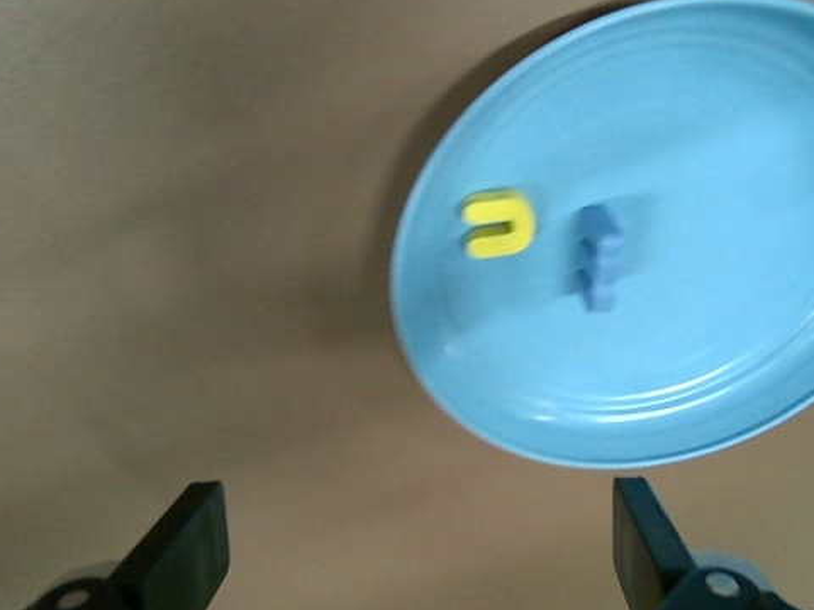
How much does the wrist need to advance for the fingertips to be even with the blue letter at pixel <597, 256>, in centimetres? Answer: Approximately 8.1cm
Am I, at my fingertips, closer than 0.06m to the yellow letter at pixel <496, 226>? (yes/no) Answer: No
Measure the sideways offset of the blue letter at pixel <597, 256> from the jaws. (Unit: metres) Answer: 0.060m to the right
